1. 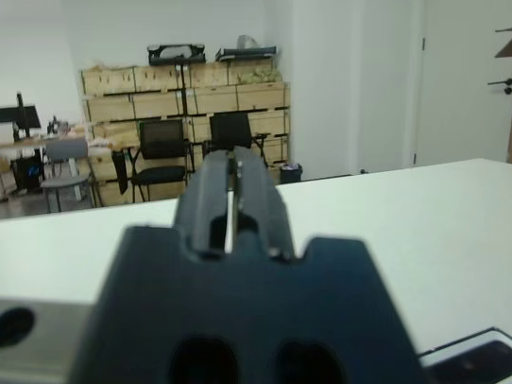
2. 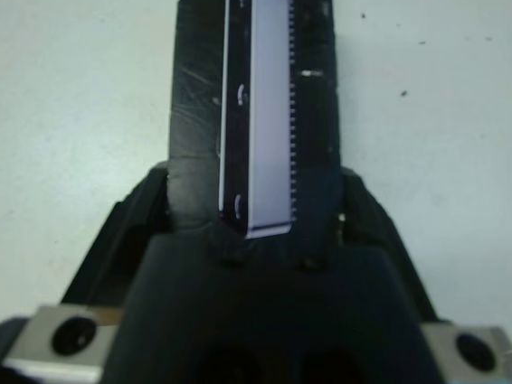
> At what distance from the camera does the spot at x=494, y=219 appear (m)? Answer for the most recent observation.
0.12 metres
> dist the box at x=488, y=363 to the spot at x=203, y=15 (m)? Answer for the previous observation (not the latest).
3.59 metres
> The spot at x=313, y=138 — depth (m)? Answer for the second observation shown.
0.09 metres
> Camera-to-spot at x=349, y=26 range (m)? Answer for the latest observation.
0.13 metres
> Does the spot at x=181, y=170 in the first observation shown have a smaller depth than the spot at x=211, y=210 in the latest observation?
no
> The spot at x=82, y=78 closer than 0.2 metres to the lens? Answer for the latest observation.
yes
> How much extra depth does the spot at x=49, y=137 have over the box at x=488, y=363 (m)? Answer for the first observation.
2.68 metres
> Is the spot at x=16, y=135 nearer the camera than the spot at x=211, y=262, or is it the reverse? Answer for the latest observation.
the spot at x=211, y=262
